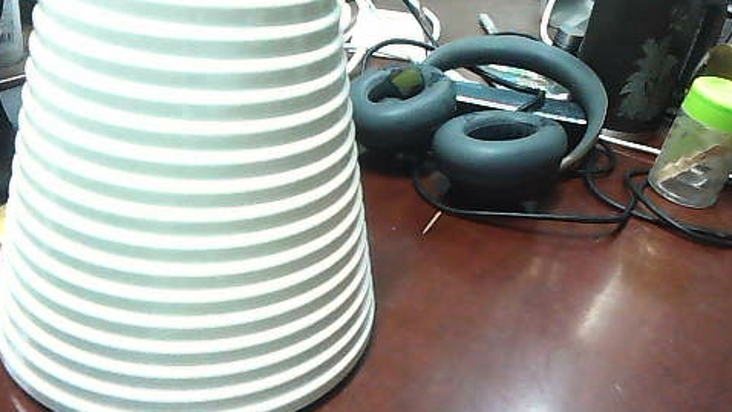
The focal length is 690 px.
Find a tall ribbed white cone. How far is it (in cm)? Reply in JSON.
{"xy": [193, 130], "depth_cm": 22.7}
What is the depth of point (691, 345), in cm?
35.1
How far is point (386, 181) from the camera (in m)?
0.466
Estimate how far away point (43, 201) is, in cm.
24.3
